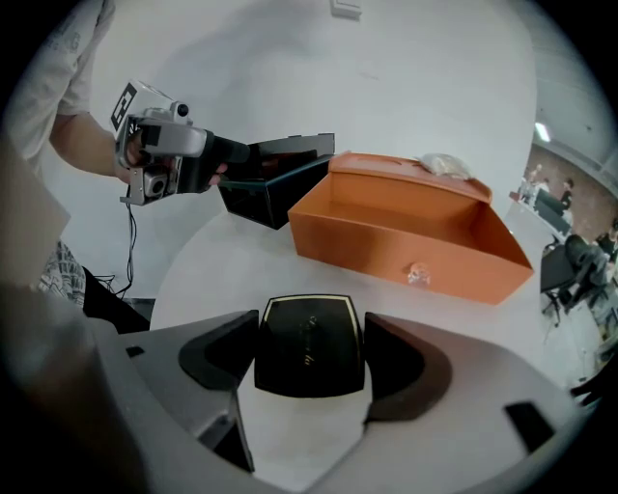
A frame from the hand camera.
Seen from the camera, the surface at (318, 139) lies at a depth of 9.3 inches.
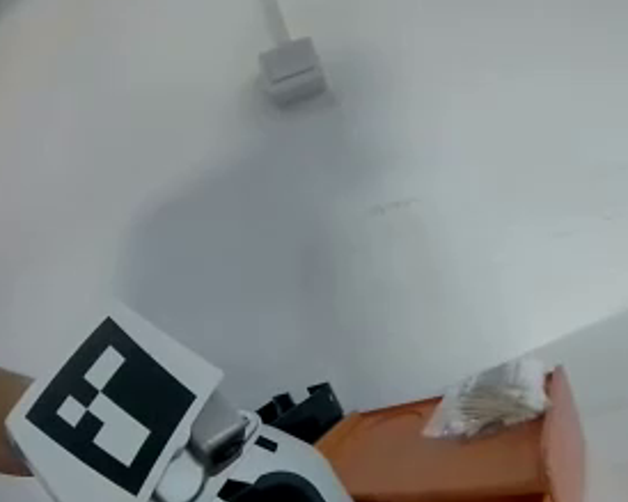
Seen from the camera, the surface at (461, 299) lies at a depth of 20.8 inches.
